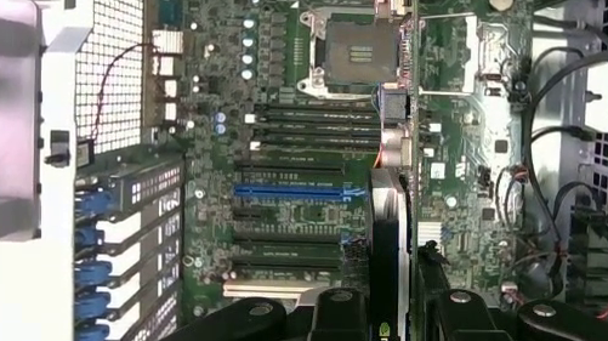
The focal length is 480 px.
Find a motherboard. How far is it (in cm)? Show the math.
Location: (278, 75)
Opposite edges: (169, 131), (525, 101)
Size in the image = √((525 − 169)² + (131 − 101)²) = 357 px
Real size ≈ 29.4 cm
Depth = focal length × real size / size in the image = 480 × 29.4 / 357 = 39.5 cm
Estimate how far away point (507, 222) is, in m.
0.41
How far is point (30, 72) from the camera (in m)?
0.40
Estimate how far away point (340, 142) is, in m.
0.40
